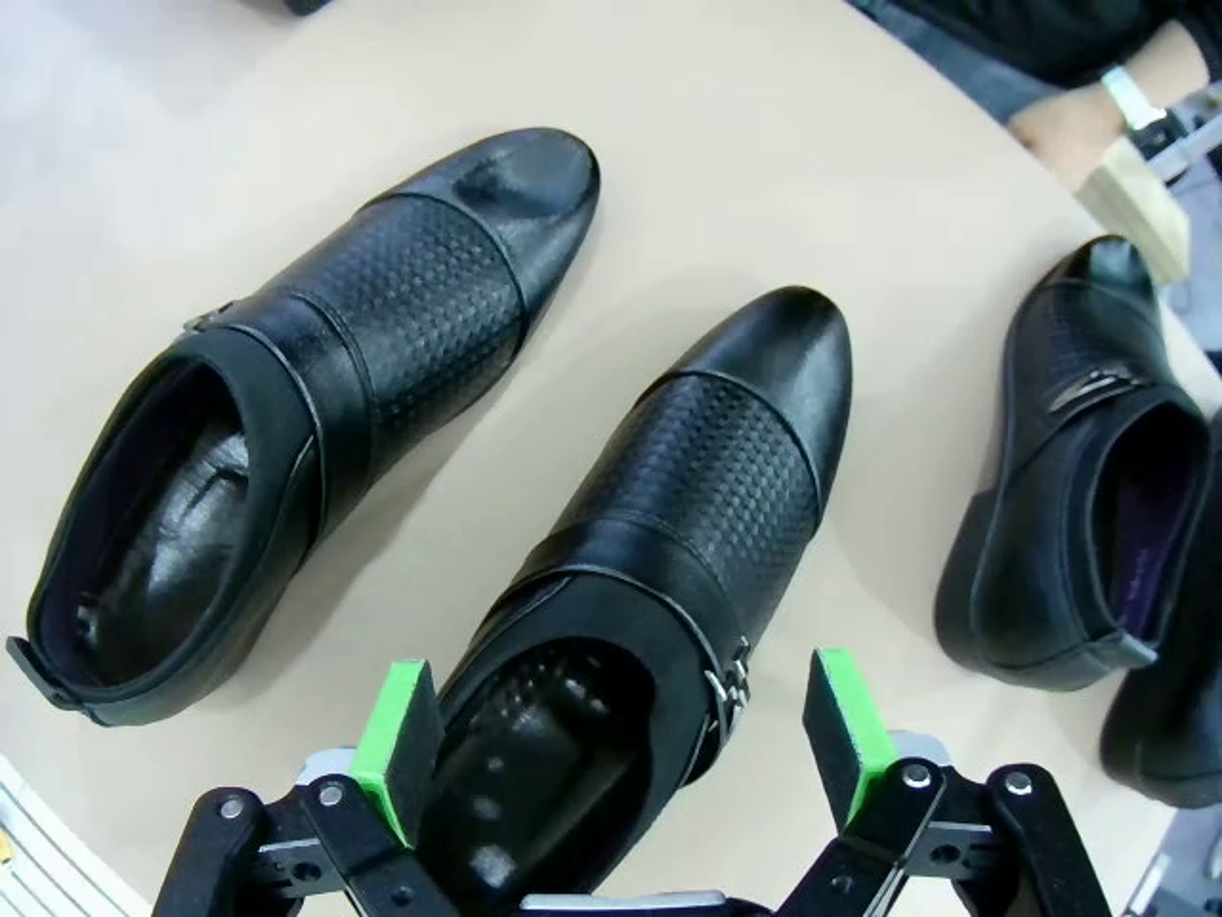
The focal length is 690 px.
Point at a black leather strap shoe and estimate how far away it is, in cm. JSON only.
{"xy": [596, 692], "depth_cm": 17.1}
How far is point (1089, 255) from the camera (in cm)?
29.5
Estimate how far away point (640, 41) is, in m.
0.300
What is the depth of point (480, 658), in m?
0.165
